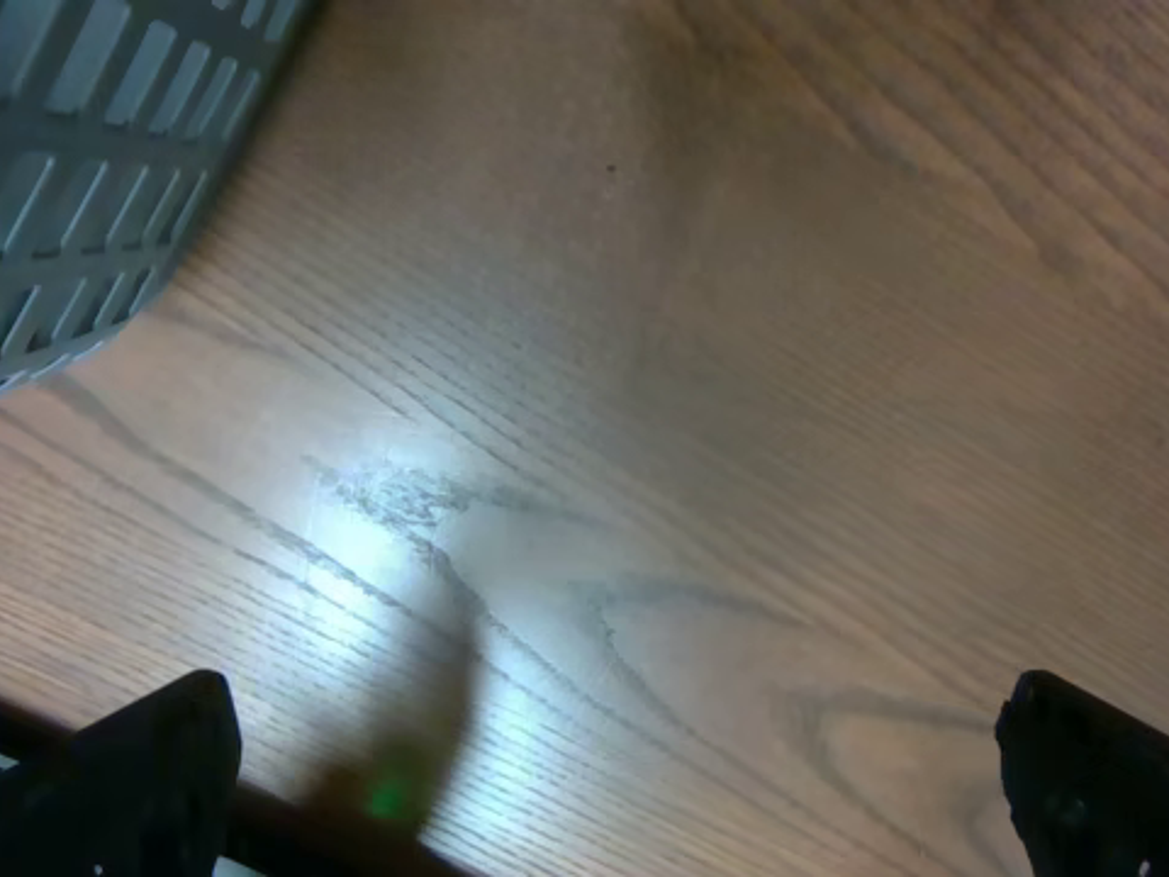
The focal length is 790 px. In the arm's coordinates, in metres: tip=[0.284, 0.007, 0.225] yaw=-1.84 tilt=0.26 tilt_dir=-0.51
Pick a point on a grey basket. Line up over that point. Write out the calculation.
Grey basket: pixel (40, 118)
Spot straight below the gripper: (574, 404)
Error right in the picture ≈ -0.110 m
Error up in the picture ≈ 0.084 m
Picture right, in the arm's axes = (cos(yaw), sin(yaw)) = (cos(-1.84), sin(-1.84)) = (-0.266, -0.964)
Picture up, in the arm's axes = (-sin(yaw), cos(yaw)) = (0.964, -0.266)
Move = error right · picture right + error up · picture up = -0.110 · (-0.266, -0.964) + 0.084 · (0.964, -0.266) = (0.110, 0.084) m
New position = tip + move = (0.284, 0.007) + (0.110, 0.084) = (0.394, 0.091) m
Distance to move = √(0.110² + 0.084²) = 0.138 m
Already lined up (within 0.02 m)? 0.138 ≥ 0.02, so no
